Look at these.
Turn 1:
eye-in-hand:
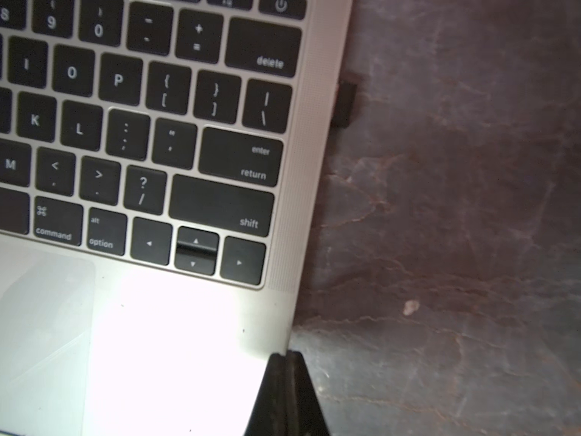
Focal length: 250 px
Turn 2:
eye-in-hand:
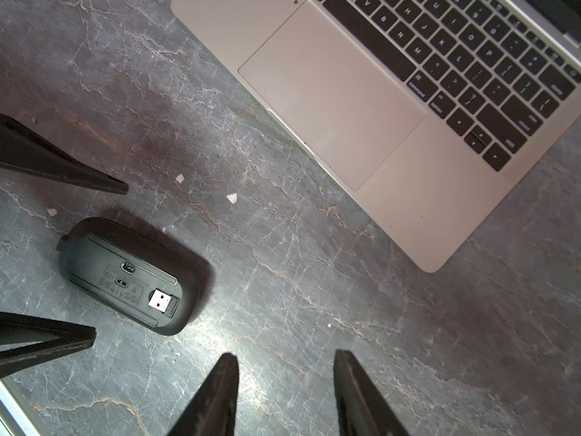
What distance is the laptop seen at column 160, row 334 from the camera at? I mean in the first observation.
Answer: 0.104 m.
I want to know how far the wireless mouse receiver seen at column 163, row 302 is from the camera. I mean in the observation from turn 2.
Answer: 0.188 m.
